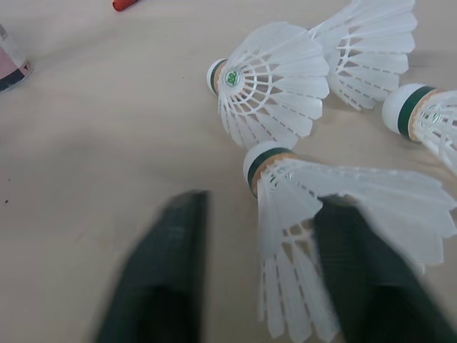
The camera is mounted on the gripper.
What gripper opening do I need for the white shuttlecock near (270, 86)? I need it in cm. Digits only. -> 6.7
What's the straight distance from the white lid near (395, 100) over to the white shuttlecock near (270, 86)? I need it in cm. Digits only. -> 6.6
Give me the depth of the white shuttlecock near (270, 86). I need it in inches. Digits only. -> 6.2
